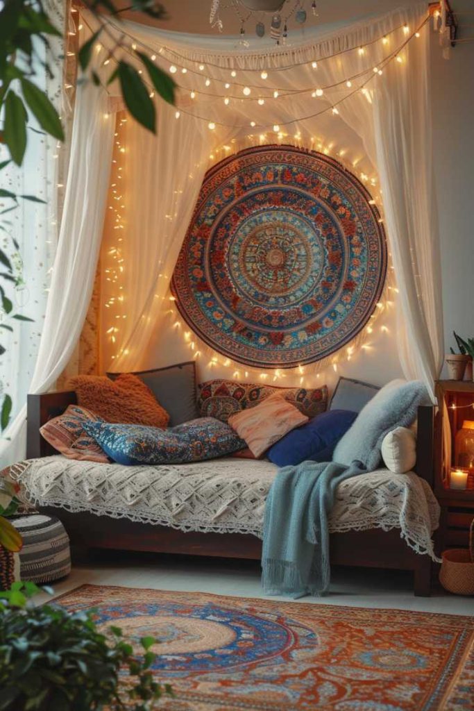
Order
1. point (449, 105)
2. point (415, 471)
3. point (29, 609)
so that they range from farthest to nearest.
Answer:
point (449, 105) > point (415, 471) > point (29, 609)

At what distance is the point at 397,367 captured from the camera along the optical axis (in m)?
4.83

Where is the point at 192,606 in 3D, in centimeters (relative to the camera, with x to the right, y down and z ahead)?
(-17, 97, 347)

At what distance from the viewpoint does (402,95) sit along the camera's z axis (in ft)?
13.5

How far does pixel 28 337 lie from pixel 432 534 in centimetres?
220

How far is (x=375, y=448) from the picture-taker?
13.0 feet

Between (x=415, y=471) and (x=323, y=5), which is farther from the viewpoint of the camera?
(x=323, y=5)

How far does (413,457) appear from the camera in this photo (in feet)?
12.7

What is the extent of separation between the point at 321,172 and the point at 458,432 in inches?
65.0

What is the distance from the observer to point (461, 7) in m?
4.62

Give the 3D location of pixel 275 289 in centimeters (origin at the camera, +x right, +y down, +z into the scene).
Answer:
(22, -38, 514)

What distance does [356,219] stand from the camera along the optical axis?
16.2 ft

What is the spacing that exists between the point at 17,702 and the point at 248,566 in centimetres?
269

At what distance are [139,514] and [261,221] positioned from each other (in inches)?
76.9

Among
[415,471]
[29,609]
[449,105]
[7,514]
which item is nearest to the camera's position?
[29,609]

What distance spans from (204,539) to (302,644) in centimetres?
101

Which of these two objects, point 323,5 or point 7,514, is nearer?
point 7,514

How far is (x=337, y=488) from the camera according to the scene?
378cm

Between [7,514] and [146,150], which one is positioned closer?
[7,514]

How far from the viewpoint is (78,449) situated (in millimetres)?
4367

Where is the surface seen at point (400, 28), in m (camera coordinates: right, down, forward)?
(0.74, -1.48, 4.06)

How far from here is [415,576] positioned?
3.72 m

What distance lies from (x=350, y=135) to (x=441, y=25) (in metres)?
0.88
